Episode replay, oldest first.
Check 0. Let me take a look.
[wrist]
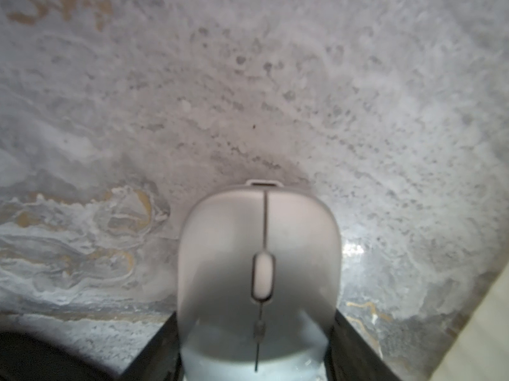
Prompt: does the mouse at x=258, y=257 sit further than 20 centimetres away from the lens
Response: no

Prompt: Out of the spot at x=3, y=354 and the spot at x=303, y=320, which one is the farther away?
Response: the spot at x=3, y=354

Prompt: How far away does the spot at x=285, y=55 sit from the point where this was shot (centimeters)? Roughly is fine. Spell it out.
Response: six centimetres

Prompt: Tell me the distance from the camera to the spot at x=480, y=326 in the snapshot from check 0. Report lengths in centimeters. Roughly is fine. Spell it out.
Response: ten centimetres

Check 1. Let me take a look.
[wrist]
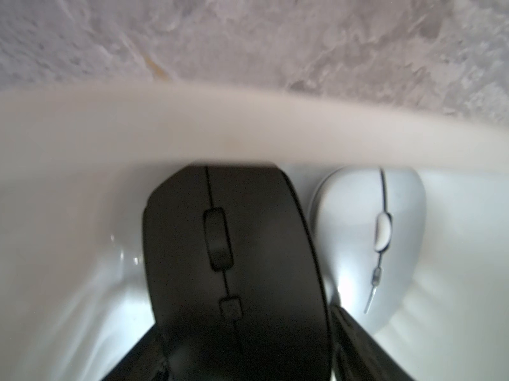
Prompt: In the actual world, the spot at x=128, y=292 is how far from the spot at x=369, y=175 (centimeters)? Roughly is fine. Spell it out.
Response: eleven centimetres

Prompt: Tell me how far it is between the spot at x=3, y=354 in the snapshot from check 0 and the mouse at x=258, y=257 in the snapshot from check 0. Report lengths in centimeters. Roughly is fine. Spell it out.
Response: twelve centimetres

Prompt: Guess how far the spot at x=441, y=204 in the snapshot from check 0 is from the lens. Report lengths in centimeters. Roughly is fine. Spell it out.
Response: eight centimetres

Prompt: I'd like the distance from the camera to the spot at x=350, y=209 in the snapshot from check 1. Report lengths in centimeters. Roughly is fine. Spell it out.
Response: eight centimetres

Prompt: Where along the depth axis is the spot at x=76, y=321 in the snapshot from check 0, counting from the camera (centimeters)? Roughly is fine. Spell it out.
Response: ten centimetres

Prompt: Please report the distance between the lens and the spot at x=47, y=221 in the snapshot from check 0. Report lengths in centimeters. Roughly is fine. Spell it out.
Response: eight centimetres

